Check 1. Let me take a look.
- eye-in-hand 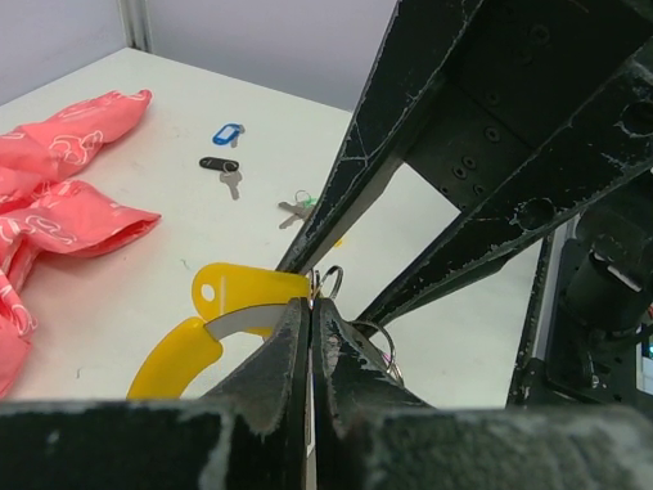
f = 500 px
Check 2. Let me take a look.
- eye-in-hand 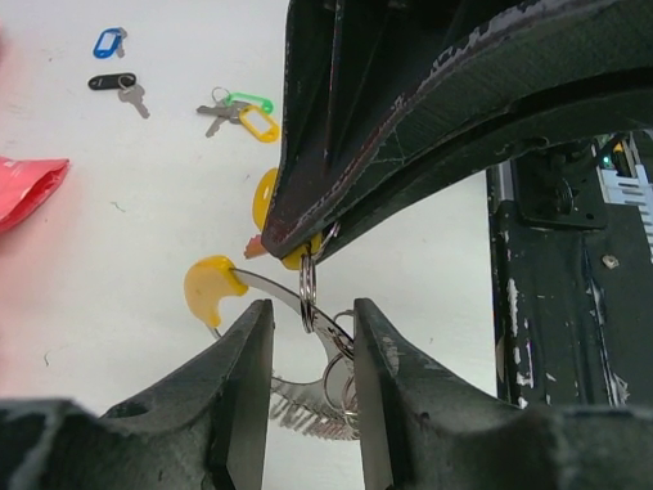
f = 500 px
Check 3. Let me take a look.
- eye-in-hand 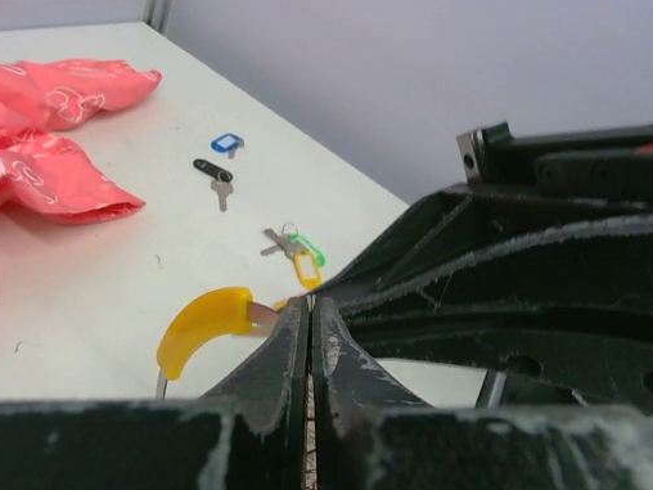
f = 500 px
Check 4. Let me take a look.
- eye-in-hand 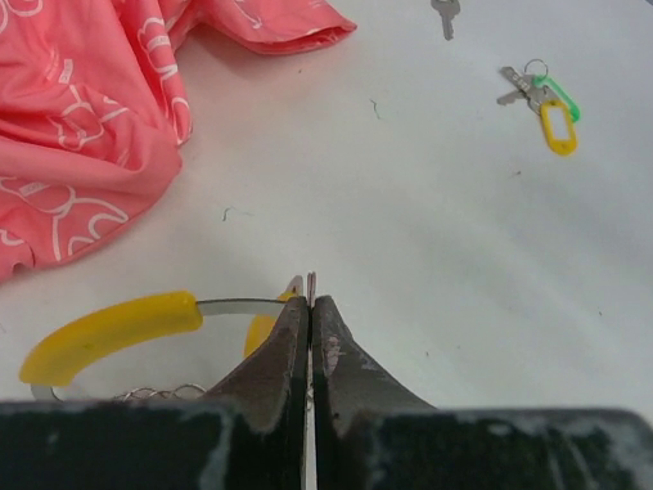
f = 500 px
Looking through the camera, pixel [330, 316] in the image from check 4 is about 5.0 inches away.
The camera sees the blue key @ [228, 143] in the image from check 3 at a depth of 24.7 inches.
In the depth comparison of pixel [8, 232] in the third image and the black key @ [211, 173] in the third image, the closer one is pixel [8, 232] in the third image.
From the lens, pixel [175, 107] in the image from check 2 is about 19.1 inches away.
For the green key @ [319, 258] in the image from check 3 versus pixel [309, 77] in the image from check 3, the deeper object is pixel [309, 77] in the image from check 3.
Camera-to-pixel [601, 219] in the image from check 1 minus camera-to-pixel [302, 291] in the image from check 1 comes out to 8.6 inches.
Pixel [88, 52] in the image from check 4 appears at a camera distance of 9.4 inches.
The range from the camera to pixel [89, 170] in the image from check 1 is 22.3 inches.
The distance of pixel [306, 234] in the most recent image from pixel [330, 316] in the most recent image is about 6.5 inches.
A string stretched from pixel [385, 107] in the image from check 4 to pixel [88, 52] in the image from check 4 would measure 7.5 inches.
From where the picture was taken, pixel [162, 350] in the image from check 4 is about 9.5 inches away.
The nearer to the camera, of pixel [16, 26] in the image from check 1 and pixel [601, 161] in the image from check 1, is pixel [601, 161] in the image from check 1.
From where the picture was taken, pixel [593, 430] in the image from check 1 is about 1.3 inches away.
